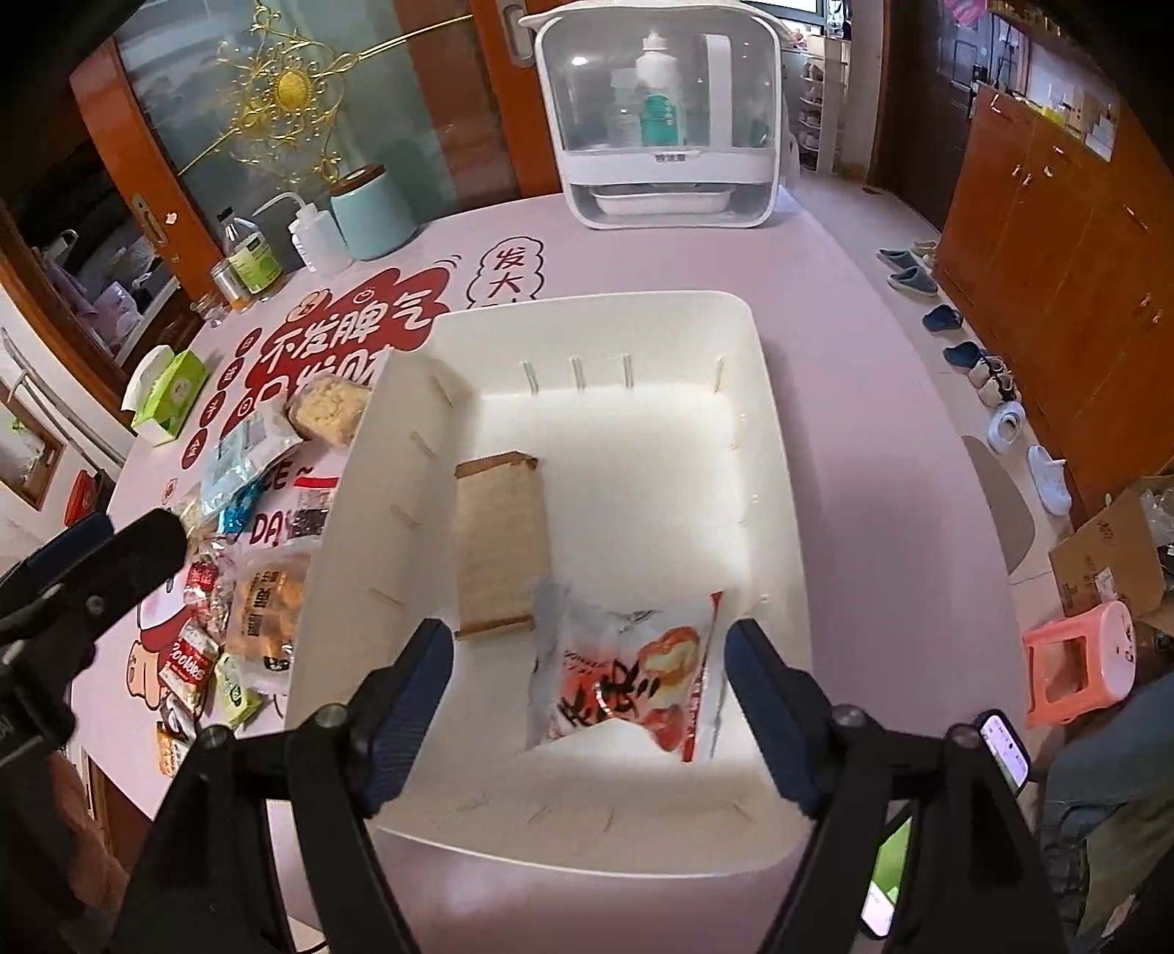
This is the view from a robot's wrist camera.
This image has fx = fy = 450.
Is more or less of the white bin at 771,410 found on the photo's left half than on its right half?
less
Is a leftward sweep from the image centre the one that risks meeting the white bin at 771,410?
no
